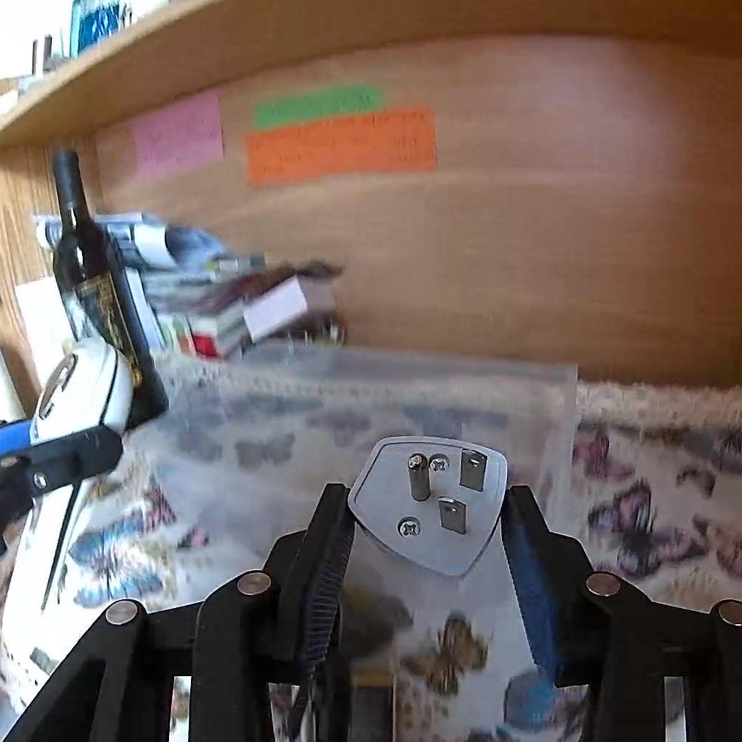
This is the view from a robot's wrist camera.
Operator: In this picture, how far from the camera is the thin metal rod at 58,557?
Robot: It's roughly 23.5 cm from the lens.
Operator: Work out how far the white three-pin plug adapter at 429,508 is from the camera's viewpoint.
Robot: The camera is 11.1 cm from the white three-pin plug adapter at 429,508.
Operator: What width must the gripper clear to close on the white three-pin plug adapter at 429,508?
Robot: Around 3.9 cm, I'd say.
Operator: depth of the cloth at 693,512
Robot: It's roughly 25.5 cm from the lens.
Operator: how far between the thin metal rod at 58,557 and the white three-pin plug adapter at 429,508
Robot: roughly 31.4 cm
